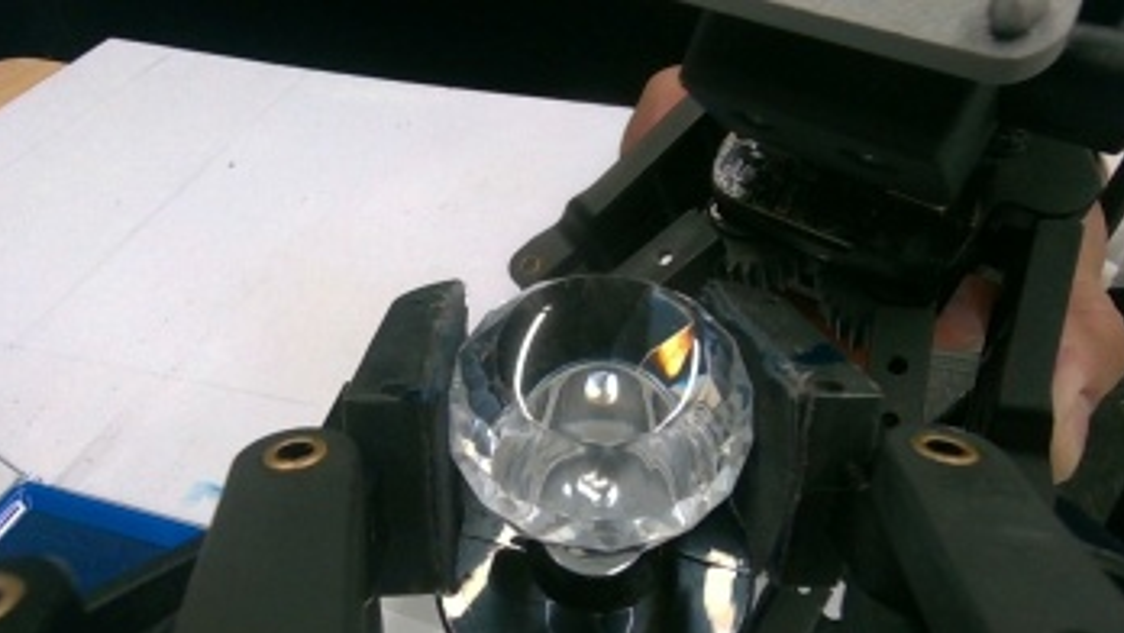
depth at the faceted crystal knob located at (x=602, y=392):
8.8 cm
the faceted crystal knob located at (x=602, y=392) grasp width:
3.7 cm
